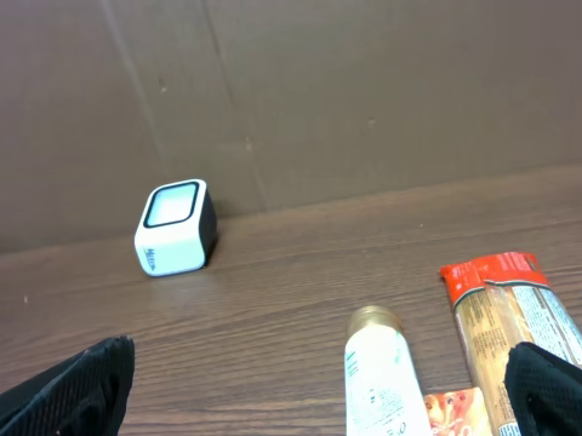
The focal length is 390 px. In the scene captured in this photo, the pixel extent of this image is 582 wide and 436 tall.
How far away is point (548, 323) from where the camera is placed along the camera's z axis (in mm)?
261

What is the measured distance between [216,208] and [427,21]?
426 millimetres

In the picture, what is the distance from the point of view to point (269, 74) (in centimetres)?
56.1

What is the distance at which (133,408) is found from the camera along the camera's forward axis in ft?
1.13

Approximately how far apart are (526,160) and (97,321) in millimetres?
622

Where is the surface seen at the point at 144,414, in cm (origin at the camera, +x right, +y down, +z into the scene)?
(-12.1, 16.4, 33.6)

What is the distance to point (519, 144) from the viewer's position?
1.806 feet

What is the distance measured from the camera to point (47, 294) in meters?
0.58

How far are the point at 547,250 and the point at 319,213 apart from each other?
12.22 inches

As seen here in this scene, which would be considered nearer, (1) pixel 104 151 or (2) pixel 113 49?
(2) pixel 113 49

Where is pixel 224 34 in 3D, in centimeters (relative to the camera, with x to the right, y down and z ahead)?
(-9.0, -25.2, 54.5)

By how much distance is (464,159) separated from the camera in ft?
1.88

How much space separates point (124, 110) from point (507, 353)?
1.967ft

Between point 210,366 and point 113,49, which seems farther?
point 113,49

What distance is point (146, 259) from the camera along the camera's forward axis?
53.2 centimetres

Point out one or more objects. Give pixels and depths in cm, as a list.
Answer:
- gold cap [374,319]: 29.1 cm
- brown cardboard wall [421,85]: 53.6 cm
- small orange packet [457,413]: 23.1 cm

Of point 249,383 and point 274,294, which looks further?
point 274,294

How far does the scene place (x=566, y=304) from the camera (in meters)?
0.32
